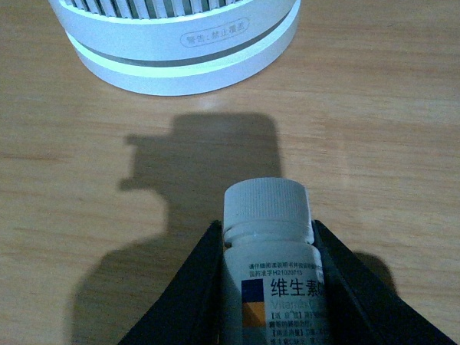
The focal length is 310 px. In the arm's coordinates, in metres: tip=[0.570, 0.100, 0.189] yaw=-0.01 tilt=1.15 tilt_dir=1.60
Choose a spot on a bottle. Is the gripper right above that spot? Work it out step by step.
Bottle: pixel (268, 231)
Going straight down, the gripper lands at: (264, 233)
Gap right in the image: about 0.001 m
Gap up in the image: about -0.007 m
Image right, in the arm's axes = (cos(yaw), sin(yaw)) = (cos(-0.01), sin(-0.01)) = (1.000, -0.010)
Image up, in the arm's axes = (-sin(yaw), cos(yaw)) = (0.010, 1.000)
Move = gap right * image right + gap up * image up = 0.001 * (1.000, -0.010) + (-0.007) * (0.010, 1.000) = (0.001, -0.007) m
New position = tip + move = (0.570, 0.100) + (0.001, -0.007) = (0.571, 0.093) m
Length of the move = sqrt(0.001^2 + (-0.007)^2) = 0.007 m
Lined up (within 0.02 m)? 0.007 < 0.02, so yes
